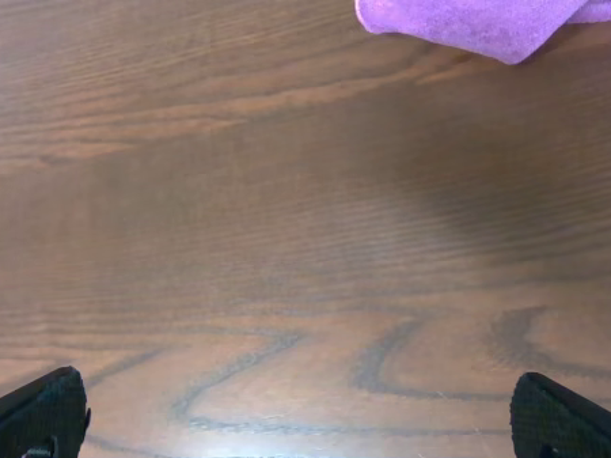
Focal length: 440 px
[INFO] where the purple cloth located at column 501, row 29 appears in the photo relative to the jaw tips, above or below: Above.
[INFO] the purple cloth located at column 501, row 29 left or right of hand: Right.
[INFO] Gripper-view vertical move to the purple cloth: Up.
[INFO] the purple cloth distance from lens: 28.8 cm.
